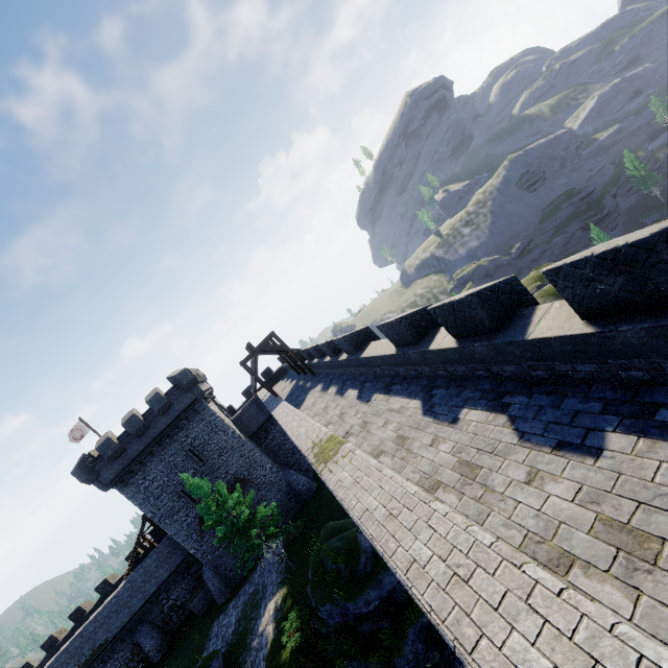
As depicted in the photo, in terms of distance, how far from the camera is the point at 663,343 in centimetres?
392

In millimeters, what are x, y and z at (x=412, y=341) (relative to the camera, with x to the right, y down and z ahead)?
(2210, 220, 9367)

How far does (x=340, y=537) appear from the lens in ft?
58.9

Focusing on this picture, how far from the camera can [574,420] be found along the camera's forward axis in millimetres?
4984

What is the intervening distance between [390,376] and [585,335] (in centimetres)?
780

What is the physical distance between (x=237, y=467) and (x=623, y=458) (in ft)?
104

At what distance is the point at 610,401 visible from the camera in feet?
15.7

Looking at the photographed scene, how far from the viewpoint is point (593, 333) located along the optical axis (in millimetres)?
4512

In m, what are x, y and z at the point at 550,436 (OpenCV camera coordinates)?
(3.29, 1.56, 5.08)

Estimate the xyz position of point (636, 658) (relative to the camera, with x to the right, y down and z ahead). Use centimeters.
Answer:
(188, 201, 207)

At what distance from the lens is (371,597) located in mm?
14406

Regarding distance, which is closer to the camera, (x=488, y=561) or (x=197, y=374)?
(x=488, y=561)

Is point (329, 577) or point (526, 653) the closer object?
point (526, 653)

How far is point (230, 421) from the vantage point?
33.6 meters

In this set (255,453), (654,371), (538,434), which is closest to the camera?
(654,371)

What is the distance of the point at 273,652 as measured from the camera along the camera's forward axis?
19.4 m

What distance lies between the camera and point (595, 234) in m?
72.8

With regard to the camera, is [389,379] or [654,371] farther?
[389,379]

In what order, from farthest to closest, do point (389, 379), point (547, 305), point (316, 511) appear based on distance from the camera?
point (316, 511) > point (389, 379) > point (547, 305)

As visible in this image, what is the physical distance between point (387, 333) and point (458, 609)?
755 centimetres

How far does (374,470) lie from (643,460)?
147 inches

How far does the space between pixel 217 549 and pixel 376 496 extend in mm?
31681

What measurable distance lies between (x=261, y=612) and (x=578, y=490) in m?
27.5
